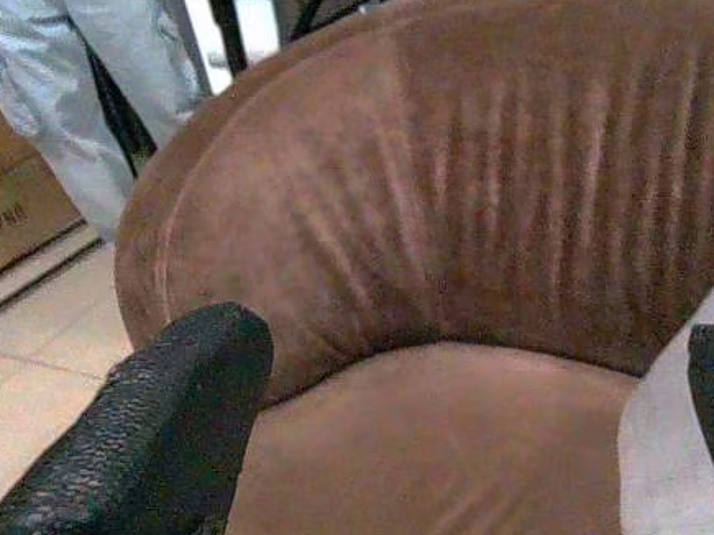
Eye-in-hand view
Tell me how far into the scene the spot at pixel 660,36 sits, measured from the camera. [cm] A rough figure will do. Number only.
Answer: 59
Is the spot at pixel 608,493 farther from the camera than the spot at pixel 253,204?
Answer: no
Depth estimate for the spot at pixel 512,54, please. [cm] A rough figure will do. Number only.
Answer: 65
